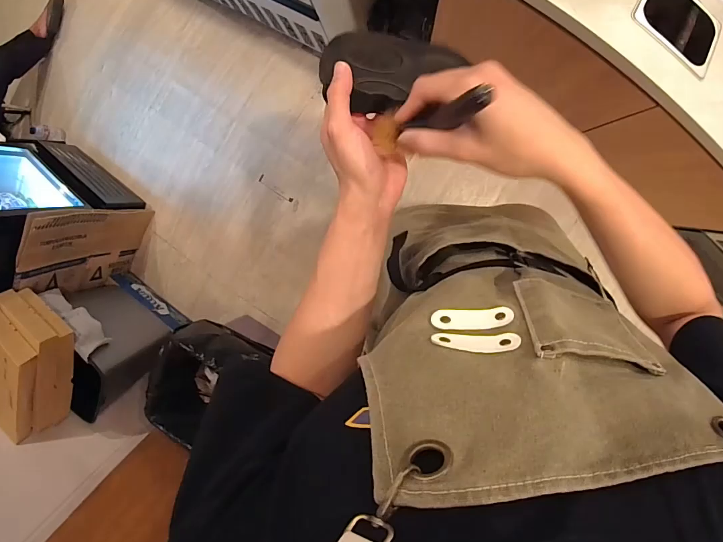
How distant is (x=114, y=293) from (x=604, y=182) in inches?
61.99

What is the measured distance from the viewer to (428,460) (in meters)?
0.202

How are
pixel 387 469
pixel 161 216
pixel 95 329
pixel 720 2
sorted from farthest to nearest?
pixel 161 216
pixel 95 329
pixel 720 2
pixel 387 469

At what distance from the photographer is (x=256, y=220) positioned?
59.26 inches

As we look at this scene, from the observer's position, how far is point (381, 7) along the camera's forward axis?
109.4 cm

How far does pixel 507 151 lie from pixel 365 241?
160 mm

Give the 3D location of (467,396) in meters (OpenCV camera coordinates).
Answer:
(0.060, 0.075, 0.230)

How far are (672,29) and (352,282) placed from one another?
670 mm

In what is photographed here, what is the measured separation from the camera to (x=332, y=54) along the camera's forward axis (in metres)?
0.407

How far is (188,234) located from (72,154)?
27.64 inches

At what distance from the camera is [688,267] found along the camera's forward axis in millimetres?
287

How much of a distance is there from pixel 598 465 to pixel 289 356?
1.024 ft

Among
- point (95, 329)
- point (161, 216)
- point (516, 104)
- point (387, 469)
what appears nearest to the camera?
point (387, 469)

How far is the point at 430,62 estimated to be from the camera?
429 millimetres

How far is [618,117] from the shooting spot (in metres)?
0.623

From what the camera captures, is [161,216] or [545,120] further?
[161,216]

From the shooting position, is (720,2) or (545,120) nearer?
(545,120)

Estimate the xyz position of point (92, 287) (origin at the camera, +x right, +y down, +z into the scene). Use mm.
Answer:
(-1019, 82, 1313)

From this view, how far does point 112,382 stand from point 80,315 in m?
0.216

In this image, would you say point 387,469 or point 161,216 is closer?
point 387,469

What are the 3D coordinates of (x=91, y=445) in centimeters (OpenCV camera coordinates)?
(-79.3, 51.0, 92.2)

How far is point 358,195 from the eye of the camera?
0.370 metres

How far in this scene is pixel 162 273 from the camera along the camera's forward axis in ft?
5.121
